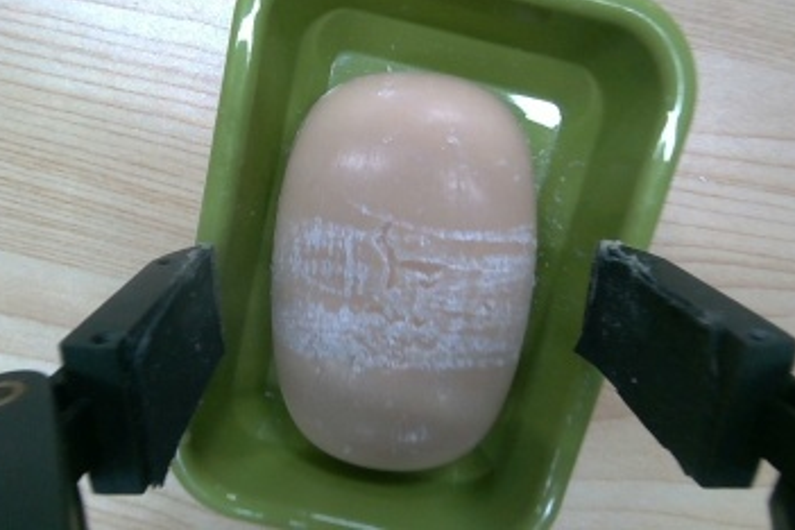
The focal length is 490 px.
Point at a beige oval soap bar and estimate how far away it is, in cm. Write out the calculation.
Position in the image: (404, 252)
Edge pixels: (392, 469), (414, 74)
Size in the image = √((414 − 392)² + (469 − 74)²) = 396 px
True size ≈ 7.0 cm
Depth = focal length × true size / size in the image = 490 × 7.0 / 396 = 8.7 cm
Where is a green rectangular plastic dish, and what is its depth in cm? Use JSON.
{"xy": [578, 50], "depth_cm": 10.7}
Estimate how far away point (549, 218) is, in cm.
12.0
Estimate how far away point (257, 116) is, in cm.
9.9
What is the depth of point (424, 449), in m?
0.09
